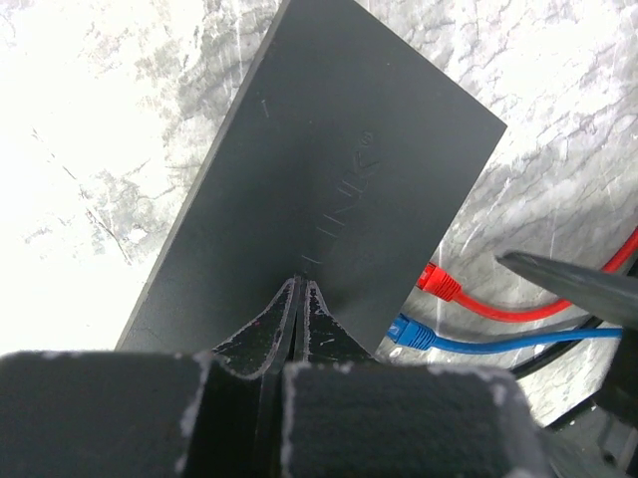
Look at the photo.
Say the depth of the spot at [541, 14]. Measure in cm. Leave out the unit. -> 17.8
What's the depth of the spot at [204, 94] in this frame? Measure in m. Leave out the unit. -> 0.145
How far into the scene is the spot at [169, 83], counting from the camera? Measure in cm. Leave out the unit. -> 14.0
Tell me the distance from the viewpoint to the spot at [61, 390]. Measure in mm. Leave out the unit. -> 32
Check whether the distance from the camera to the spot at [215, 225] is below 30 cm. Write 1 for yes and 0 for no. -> 1
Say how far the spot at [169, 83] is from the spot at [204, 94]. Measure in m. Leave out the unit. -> 0.012
